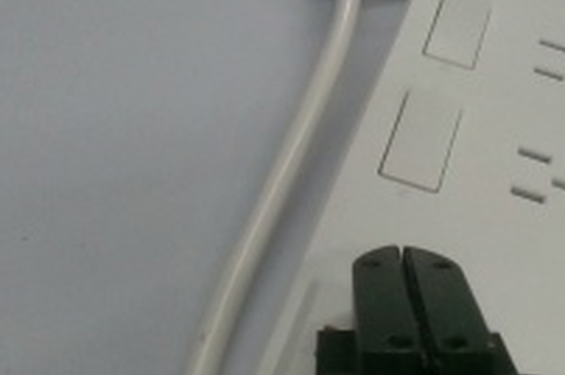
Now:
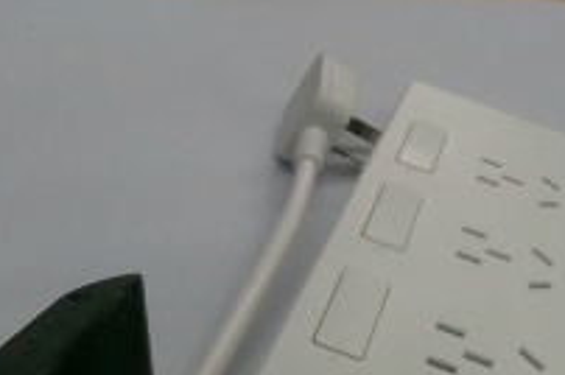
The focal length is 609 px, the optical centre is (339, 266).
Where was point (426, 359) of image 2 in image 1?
[509, 189]
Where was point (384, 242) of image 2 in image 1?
[450, 60]
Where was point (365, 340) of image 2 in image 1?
[438, 170]
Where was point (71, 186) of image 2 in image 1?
[83, 22]
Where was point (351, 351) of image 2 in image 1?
[423, 183]
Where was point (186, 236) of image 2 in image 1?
[219, 72]
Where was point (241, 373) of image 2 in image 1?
[297, 218]
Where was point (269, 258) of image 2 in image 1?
[318, 87]
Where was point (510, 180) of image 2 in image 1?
out of view
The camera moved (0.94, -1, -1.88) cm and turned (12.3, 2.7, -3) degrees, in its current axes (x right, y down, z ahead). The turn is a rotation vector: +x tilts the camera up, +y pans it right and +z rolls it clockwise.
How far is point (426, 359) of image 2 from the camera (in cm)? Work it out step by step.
In image 1: (509, 189)
Lens distortion: small
With the camera's turn undone = (509, 189) rotated by (-12.3, -2.7, 3) degrees = (478, 329)
Shift in x = 478 - 426 = 52 px
Pixels from centre = 478 - 339 = 139 px
Depth = (focal length * move right - pixels from centre * move ahead) / shift = (609 * 0.94 - 139 * (-1.88)) / 52 = (572.46 - (-261.32)) / 52 = 833.78 / 52 = 16.0 cm
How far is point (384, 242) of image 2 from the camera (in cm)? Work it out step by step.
In image 1: (450, 60)
Lens distortion: small
With the camera's turn undone = (450, 60) rotated by (-12.3, -2.7, 3) degrees = (423, 204)
Shift in x = 423 - 384 = 39 px
Pixels from centre = 423 - 339 = 84 px
Depth = (focal length * move right - pixels from centre * move ahead) / shift = (609 * 0.94 - 84 * (-1.88)) / 39 = (572.46 - (-157.92)) / 39 = 730.38 / 39 = 18.7 cm
